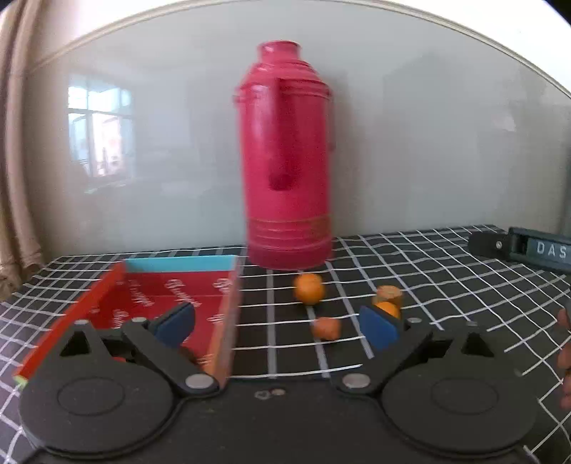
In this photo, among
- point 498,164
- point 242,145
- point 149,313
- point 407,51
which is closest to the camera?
point 149,313

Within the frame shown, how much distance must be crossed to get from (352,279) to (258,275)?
0.451 feet

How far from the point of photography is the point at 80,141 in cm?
45.1

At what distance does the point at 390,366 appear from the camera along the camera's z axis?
2.49 inches

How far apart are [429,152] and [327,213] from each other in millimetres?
313

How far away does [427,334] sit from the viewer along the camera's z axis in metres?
0.078

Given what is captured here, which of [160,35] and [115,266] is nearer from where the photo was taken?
[115,266]

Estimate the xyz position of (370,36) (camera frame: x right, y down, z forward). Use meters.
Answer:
(0.195, -0.439, 0.417)

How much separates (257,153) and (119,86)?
38.3cm

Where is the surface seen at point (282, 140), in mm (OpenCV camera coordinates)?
(4, -133, 333)

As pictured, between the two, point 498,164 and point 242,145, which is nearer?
point 242,145

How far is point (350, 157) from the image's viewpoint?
501mm

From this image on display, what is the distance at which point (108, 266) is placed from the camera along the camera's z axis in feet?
1.435

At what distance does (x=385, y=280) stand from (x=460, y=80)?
545mm

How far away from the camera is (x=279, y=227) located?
0.390 m

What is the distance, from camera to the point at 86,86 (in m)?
0.410

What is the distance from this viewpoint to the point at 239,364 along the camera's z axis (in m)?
0.226

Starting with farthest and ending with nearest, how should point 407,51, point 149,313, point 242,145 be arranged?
point 407,51 > point 242,145 > point 149,313

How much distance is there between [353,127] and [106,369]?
538 mm

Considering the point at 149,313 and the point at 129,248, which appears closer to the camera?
the point at 149,313

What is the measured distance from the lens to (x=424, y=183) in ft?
1.717

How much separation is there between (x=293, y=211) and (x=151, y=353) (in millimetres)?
327

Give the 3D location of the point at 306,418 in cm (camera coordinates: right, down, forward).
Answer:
(0.6, 3.8, 4.8)
